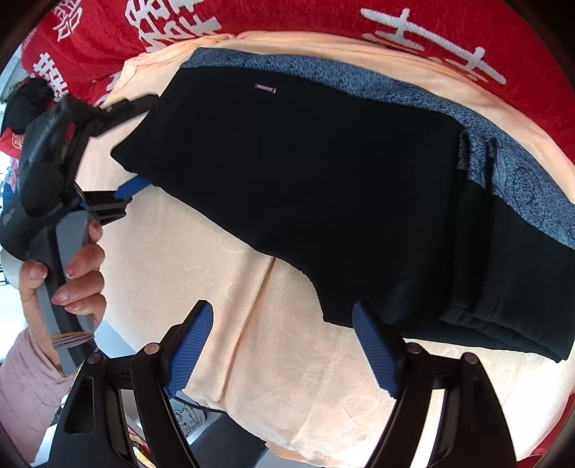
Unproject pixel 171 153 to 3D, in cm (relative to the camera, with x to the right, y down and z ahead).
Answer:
(-12.3, -10.2, 20.7)

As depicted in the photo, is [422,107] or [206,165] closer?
[422,107]

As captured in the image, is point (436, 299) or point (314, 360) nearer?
point (436, 299)

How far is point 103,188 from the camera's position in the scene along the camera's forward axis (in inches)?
10.11

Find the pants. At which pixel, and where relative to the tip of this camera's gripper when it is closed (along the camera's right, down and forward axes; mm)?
(323, 194), offset (30, -77, 40)

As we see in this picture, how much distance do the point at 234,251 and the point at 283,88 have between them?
0.536 ft

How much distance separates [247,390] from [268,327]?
3.23 inches

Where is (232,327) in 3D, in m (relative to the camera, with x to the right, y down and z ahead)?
(-0.049, 0.076, 0.199)

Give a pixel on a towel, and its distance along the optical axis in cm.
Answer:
(251, 324), 19.4 cm

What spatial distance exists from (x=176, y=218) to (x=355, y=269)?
0.178m

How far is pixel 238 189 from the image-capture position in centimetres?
18.7

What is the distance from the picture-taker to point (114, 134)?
0.837 feet

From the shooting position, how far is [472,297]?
0.332 feet

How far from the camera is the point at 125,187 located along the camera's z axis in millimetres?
187

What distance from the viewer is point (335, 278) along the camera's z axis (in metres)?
0.162

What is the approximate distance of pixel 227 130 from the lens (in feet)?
0.628

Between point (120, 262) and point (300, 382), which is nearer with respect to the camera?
point (300, 382)

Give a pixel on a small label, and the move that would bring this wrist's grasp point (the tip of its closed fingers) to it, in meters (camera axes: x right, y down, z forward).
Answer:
[265,88], offset (-0.020, -0.193, 0.052)

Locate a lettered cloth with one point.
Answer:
(467,28)

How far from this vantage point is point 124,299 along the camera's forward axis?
244 mm

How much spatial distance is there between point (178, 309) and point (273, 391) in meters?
0.130
